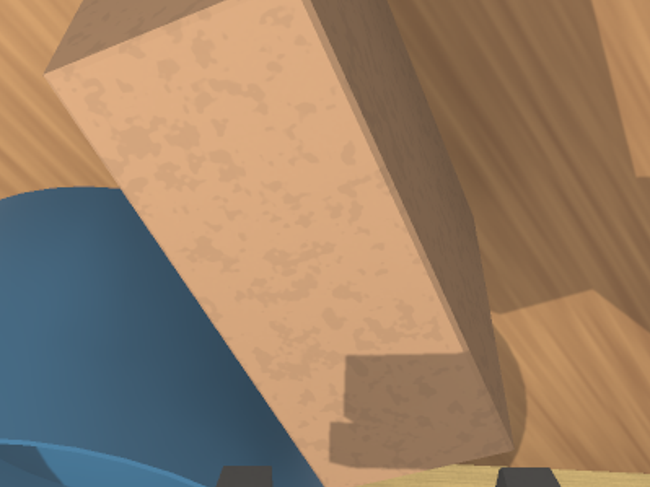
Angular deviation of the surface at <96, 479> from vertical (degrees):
90°
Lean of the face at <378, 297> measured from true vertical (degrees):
90°
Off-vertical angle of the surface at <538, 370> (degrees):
90°
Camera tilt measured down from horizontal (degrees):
51°
